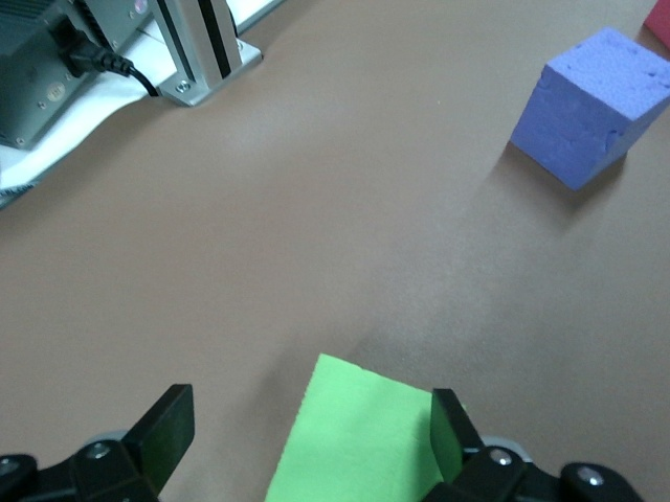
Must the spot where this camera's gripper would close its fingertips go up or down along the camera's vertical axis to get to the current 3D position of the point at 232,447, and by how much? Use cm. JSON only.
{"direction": "down", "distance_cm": 3.5}

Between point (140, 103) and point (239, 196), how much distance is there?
12.9 cm

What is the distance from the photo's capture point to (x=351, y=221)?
26.5 centimetres

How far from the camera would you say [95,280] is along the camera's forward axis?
0.250m

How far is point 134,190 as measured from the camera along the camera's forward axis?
0.282m

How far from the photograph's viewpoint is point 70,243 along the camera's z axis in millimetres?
263

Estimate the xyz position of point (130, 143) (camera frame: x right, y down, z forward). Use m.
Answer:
(-0.156, -0.084, 0.302)

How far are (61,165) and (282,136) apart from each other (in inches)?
6.39

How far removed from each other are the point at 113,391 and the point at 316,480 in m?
0.138

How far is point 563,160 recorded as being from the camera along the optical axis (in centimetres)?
26.6

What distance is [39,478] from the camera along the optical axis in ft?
0.335

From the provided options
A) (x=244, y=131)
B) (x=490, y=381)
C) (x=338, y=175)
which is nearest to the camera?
(x=490, y=381)

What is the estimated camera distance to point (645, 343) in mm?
222

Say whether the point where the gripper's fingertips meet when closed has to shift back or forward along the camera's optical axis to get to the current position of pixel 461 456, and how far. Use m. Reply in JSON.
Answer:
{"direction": "back", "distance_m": 0.051}

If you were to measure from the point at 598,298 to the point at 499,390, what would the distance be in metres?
0.084

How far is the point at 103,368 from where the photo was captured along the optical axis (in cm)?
22.4

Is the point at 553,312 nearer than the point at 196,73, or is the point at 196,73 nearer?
the point at 553,312

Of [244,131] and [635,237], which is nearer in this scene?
[635,237]

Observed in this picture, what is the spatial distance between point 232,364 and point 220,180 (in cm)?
13.0

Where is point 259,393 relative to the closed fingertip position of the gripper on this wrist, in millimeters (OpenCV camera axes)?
(-32, 11, 51)

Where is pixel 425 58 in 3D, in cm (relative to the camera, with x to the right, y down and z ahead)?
(7.4, -16.7, 34.0)

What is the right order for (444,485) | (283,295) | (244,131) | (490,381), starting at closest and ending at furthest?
(444,485) → (490,381) → (283,295) → (244,131)

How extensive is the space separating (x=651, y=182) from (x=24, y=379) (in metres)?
0.408

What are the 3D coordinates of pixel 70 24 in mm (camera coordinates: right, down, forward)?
(-214, -185, 322)

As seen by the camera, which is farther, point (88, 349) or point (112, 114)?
point (112, 114)

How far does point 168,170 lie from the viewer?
0.949 ft

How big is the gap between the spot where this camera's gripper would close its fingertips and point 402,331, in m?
0.083
